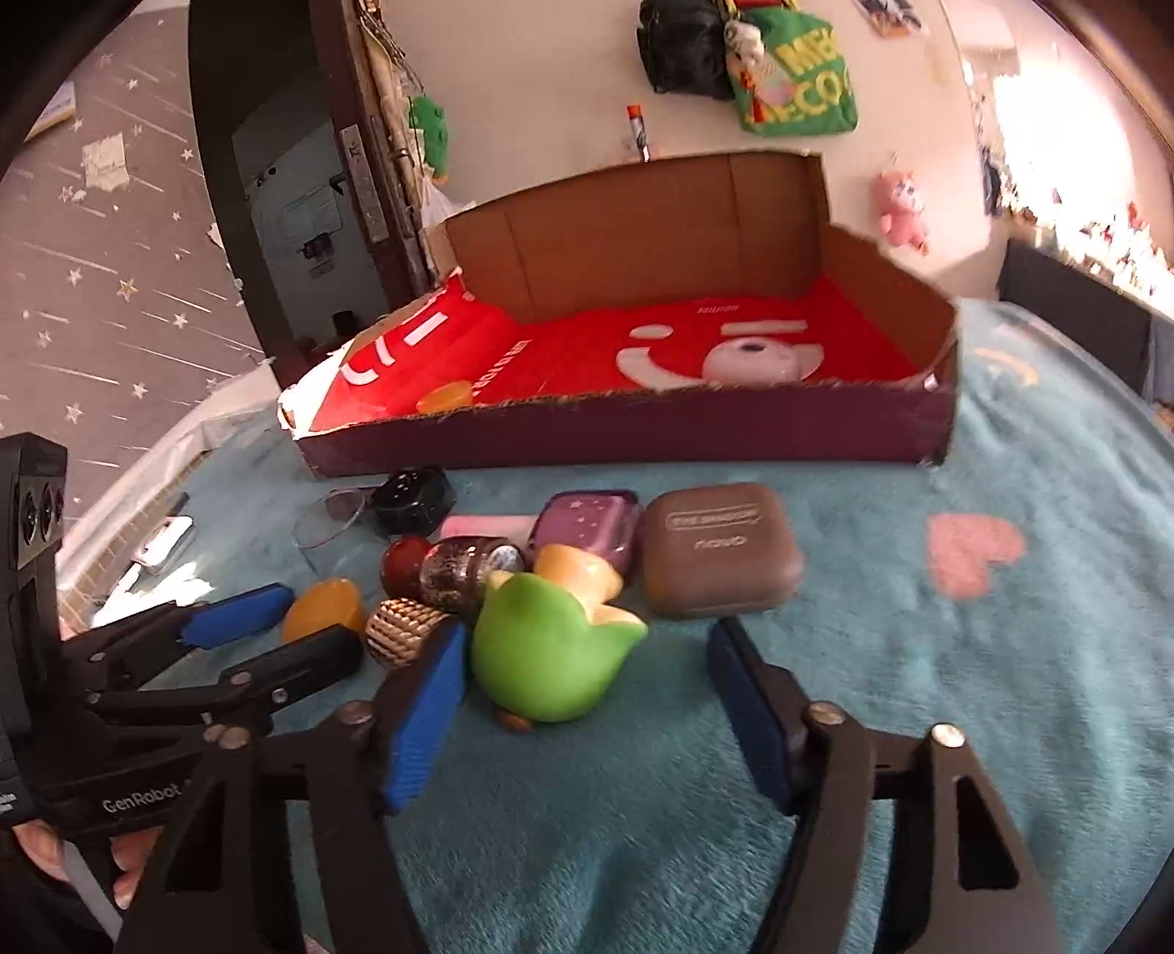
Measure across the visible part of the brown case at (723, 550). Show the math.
Physical size ≈ 4.9 cm
Edges: (635, 561), (796, 542)
Size in pixels = sqrt((796 - 635)^2 + (561 - 542)^2) = 162 px
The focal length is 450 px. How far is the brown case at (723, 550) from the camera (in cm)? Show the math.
Depth = focal length * physical size / size in pixels = 450 * 4.9 / 162 = 13.6 cm
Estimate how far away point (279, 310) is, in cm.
174.2
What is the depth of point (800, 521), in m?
0.149
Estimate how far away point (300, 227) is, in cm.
308.1
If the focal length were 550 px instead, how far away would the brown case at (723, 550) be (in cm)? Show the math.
Depth = focal length * physical size / size in pixels = 550 * 4.9 / 162 = 16.6 cm
